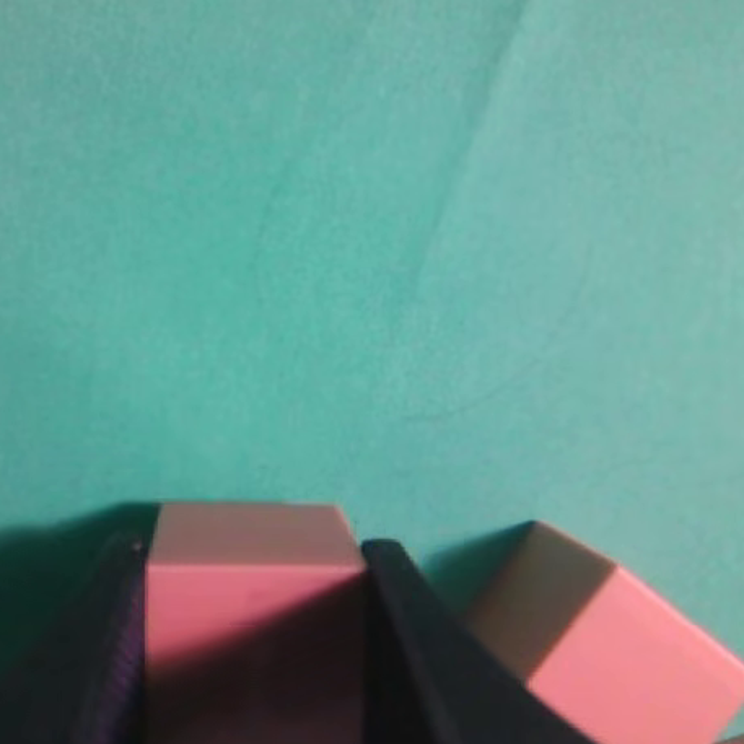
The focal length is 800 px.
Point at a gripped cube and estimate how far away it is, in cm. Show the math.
Position in the image: (253, 658)
Opposite edges: (147, 637), (362, 637)
Apparent size = 362 - 147 = 215 px
Actual size ≈ 2.9 cm
Distance from the camera = focal length · actual size / apparent size = 800 · 2.9 / 215 = 10.8 cm
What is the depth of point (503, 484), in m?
0.153
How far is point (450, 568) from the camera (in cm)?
15.3
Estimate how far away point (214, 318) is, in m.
0.148
